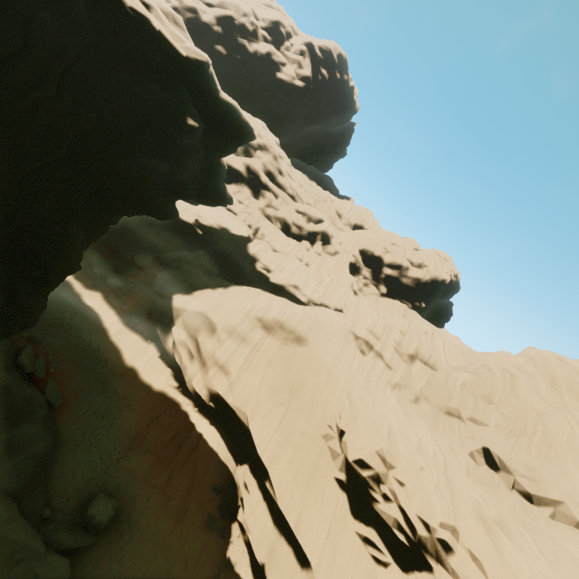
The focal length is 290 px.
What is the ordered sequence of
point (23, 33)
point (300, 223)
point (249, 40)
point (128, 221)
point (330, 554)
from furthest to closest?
1. point (249, 40)
2. point (300, 223)
3. point (128, 221)
4. point (330, 554)
5. point (23, 33)

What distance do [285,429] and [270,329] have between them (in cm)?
756

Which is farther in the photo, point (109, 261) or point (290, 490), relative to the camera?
point (109, 261)

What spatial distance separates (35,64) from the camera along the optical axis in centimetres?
967

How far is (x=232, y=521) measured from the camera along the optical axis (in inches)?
674

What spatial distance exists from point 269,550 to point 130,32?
24.0m

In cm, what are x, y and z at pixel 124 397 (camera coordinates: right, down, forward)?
(-1142, 748, 2003)

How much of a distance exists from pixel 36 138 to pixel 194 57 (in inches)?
273

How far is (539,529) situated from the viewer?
15359 millimetres

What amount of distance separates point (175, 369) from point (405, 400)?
60.8 feet

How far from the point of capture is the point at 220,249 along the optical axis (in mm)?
32188

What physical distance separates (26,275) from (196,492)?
14.7 meters

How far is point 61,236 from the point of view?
11.5 meters

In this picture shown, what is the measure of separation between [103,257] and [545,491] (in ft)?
128

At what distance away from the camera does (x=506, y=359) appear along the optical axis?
26344 mm

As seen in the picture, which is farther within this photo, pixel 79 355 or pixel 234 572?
pixel 79 355

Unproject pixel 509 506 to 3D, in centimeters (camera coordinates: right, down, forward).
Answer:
(1258, 1237, 1653)

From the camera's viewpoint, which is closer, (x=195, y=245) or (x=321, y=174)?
(x=195, y=245)

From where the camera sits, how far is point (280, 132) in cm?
5666

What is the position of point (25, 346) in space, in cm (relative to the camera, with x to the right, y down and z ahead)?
(-1367, 293, 1501)

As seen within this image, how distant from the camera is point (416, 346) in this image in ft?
79.7

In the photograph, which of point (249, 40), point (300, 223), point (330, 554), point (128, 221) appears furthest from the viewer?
point (249, 40)

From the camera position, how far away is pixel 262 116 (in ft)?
177
